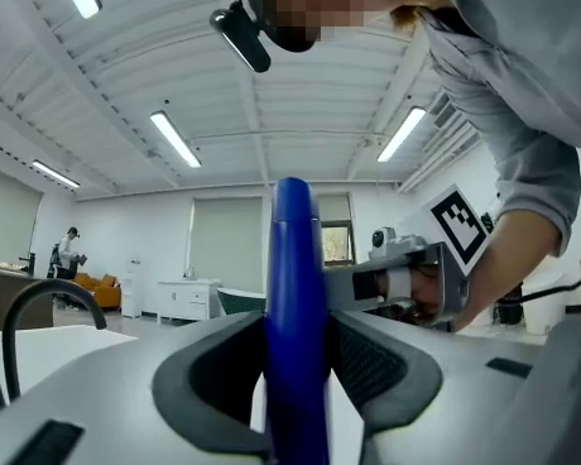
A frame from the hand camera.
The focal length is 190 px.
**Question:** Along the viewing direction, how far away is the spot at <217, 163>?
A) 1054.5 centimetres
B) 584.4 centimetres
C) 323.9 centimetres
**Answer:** C) 323.9 centimetres

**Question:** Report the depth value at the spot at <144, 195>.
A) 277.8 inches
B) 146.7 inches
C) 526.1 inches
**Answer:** B) 146.7 inches

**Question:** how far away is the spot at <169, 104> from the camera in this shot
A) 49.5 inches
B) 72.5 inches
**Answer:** B) 72.5 inches

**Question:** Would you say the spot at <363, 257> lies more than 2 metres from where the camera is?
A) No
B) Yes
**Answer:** B) Yes

